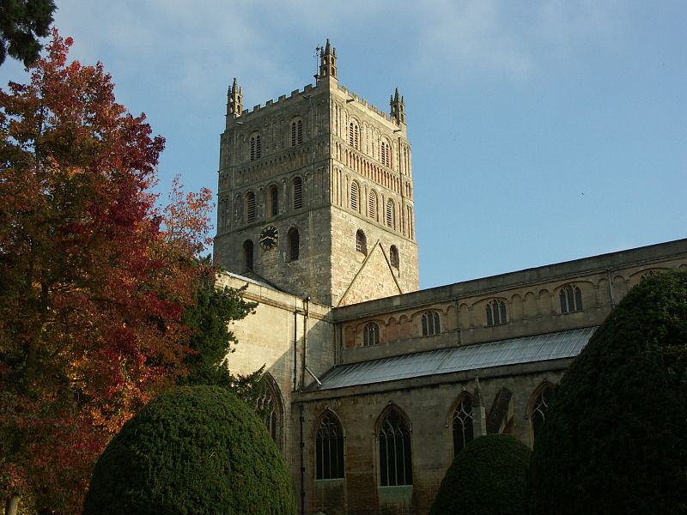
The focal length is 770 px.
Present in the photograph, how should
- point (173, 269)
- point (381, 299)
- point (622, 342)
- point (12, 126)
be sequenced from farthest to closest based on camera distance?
point (381, 299)
point (173, 269)
point (12, 126)
point (622, 342)

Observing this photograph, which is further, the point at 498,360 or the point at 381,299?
the point at 381,299

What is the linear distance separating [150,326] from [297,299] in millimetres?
20413

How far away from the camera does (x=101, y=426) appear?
56.2ft

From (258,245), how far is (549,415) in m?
36.4

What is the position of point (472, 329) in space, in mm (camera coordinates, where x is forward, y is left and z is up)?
(35469, -5934, -3293)

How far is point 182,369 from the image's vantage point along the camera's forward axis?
59.3 feet

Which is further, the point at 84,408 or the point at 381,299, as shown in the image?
the point at 381,299

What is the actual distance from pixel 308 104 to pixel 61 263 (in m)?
32.9

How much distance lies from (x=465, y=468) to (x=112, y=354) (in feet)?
25.7

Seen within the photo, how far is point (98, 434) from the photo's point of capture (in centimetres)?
1501

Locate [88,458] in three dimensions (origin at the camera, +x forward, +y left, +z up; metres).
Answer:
(14.38, 4.74, -3.75)

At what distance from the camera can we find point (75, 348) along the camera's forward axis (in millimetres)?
15008

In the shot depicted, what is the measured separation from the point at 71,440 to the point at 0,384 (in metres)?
1.78

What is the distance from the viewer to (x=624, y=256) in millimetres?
32156

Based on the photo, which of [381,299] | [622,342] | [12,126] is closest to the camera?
[622,342]

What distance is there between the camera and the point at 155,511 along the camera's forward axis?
11.6 m

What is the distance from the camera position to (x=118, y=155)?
52.6ft

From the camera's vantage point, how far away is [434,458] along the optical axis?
30203 millimetres

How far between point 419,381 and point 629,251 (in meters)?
10.3

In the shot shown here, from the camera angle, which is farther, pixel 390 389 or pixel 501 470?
pixel 390 389

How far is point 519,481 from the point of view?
54.1ft

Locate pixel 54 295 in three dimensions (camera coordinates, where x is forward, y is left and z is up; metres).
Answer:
(14.77, 5.52, -0.73)
